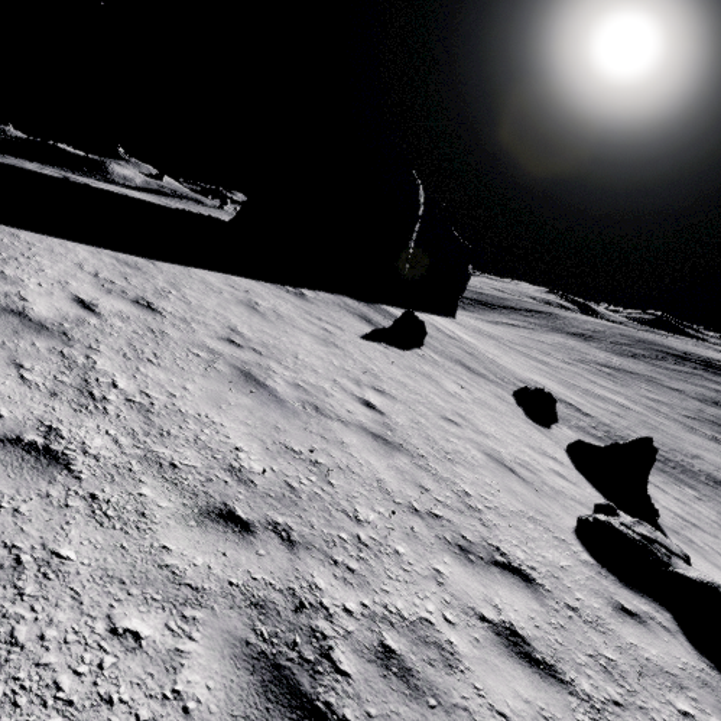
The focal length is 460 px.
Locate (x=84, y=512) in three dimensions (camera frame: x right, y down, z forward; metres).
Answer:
(-1.67, 0.91, 2.87)

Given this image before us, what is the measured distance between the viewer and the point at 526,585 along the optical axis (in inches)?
178

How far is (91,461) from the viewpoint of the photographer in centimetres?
330

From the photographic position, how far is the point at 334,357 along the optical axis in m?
9.07

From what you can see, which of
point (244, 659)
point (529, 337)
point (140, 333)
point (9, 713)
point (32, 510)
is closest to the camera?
point (9, 713)

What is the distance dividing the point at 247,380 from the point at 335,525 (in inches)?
104

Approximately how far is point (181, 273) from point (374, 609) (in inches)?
329

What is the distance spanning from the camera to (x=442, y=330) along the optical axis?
2392cm

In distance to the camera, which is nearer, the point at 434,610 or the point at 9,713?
the point at 9,713

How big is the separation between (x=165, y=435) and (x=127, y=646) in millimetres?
1946

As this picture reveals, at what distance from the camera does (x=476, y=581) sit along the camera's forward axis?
4192 mm

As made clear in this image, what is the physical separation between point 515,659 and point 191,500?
8.43ft

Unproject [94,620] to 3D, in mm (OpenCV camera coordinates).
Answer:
(-1273, 1233, 2318)

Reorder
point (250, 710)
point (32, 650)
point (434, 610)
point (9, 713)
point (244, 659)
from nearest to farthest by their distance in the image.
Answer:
1. point (9, 713)
2. point (32, 650)
3. point (250, 710)
4. point (244, 659)
5. point (434, 610)

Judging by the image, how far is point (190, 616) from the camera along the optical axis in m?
2.58

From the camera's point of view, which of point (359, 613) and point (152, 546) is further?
point (359, 613)

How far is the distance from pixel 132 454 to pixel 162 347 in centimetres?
246

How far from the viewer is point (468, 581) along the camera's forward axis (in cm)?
414

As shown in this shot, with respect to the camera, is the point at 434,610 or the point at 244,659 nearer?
the point at 244,659

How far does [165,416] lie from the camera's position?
429 cm

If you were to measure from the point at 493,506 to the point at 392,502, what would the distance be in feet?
5.70

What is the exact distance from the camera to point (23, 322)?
183 inches

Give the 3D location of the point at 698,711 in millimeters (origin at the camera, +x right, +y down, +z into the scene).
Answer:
(2680, 2761, 3959)
